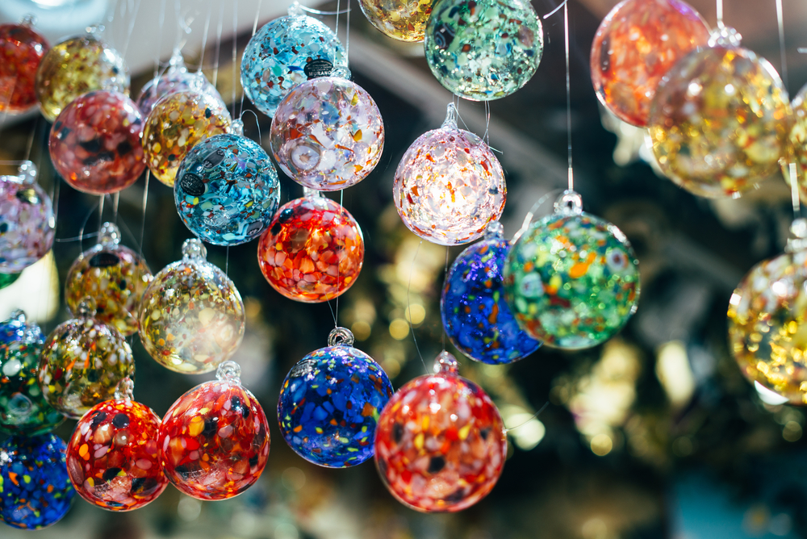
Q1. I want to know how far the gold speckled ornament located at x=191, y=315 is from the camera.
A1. 0.678m

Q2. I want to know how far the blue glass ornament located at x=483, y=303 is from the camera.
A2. 0.604m

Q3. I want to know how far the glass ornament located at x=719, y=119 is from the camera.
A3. 0.497m

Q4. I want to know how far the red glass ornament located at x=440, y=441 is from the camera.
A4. 0.531m

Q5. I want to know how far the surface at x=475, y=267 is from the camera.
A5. 0.614m

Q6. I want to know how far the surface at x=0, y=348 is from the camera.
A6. 0.776m

